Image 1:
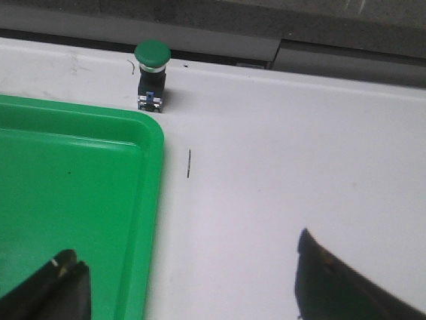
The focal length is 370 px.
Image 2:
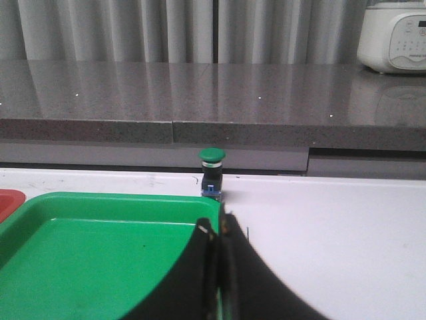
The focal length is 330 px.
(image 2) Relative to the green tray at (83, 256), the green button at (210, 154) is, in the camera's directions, 14.5 centimetres right, 11.5 centimetres up and 8.3 centimetres forward.
